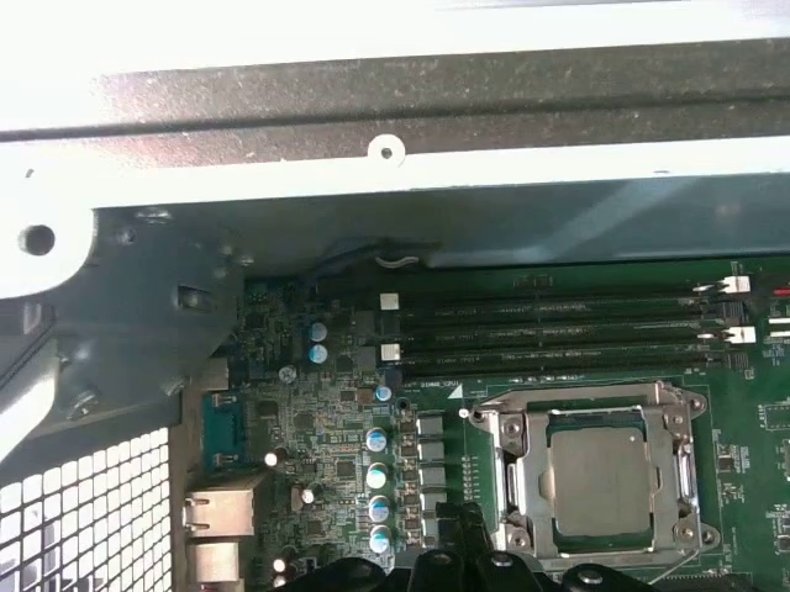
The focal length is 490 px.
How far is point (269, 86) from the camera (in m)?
0.067
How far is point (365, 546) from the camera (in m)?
0.207
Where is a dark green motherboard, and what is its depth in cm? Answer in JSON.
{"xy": [333, 495], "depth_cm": 20.9}
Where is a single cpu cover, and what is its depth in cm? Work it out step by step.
Location: (599, 397)
Opposite edges: (490, 488), (696, 475)
Size in pixels = sqrt((696 - 490)^2 + (488 - 475)^2) = 206 px
True size ≈ 8.5 cm
Depth = focal length * true size / size in pixels = 490 * 8.5 / 206 = 20.2 cm
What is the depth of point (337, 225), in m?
0.142
